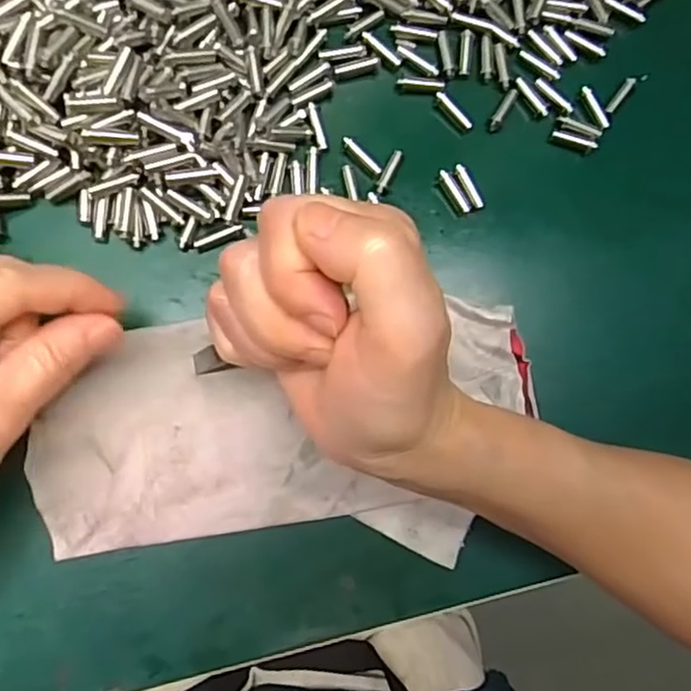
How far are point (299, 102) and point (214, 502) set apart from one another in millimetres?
170

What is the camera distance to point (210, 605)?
261 millimetres

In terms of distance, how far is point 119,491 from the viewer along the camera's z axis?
256mm

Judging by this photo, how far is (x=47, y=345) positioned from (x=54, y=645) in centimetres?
12.2

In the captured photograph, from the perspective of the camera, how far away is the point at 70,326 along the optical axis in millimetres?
218

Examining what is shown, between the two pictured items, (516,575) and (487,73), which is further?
(487,73)

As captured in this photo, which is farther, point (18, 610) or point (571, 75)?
point (571, 75)

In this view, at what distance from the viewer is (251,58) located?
27.8 centimetres

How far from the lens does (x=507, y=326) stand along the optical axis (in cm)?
27.6

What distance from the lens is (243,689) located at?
42.0 cm

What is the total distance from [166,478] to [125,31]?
0.586 ft

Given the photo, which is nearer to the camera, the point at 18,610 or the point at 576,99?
the point at 18,610

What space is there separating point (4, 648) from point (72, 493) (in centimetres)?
6.1

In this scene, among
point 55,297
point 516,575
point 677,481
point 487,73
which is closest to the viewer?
point 55,297

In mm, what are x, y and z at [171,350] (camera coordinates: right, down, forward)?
(-70, 2, 268)

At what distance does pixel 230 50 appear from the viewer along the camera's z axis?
0.910ft

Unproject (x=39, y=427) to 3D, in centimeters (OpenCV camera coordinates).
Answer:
(-11.9, 3.2, 25.8)

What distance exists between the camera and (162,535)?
258 mm

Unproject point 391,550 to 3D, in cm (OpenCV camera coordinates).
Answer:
(1.9, 8.3, 26.9)

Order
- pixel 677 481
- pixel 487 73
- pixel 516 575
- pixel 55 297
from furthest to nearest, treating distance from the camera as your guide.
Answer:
pixel 487 73 → pixel 516 575 → pixel 677 481 → pixel 55 297

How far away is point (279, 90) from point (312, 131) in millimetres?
23

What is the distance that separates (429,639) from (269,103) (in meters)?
0.328

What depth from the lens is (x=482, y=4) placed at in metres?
0.297
